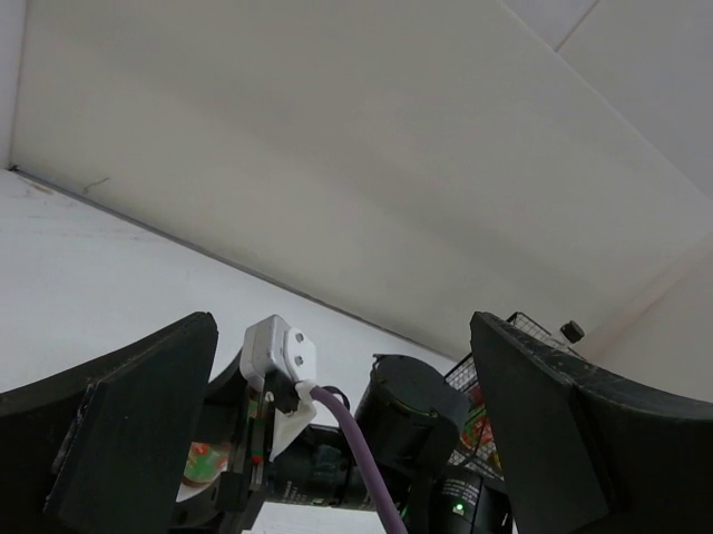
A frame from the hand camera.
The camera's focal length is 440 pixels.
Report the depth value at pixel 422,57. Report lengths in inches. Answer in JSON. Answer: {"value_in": 23.8}
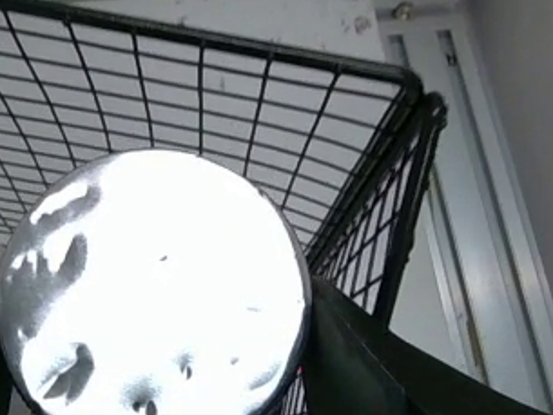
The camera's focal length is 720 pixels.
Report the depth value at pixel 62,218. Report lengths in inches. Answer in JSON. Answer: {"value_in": 5.0}
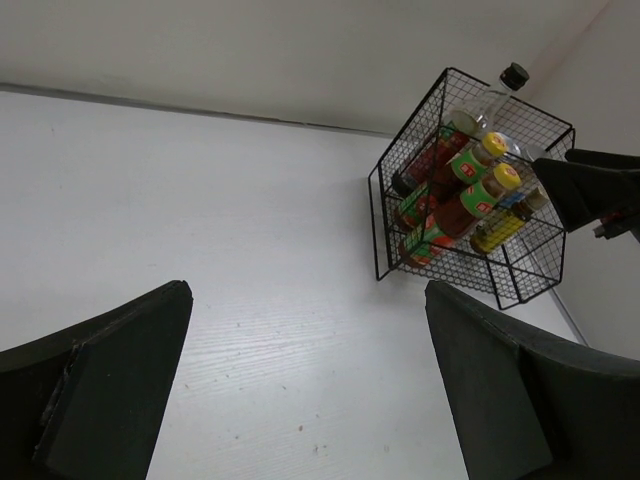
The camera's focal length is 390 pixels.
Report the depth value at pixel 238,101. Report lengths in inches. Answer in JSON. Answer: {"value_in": 25.7}
